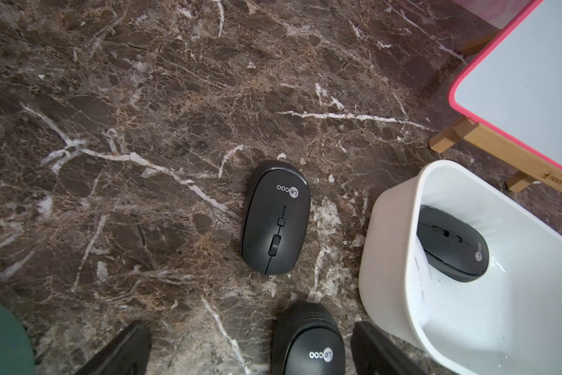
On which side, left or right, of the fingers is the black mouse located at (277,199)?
Right.
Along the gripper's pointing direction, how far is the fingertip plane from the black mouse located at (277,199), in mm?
110mm.
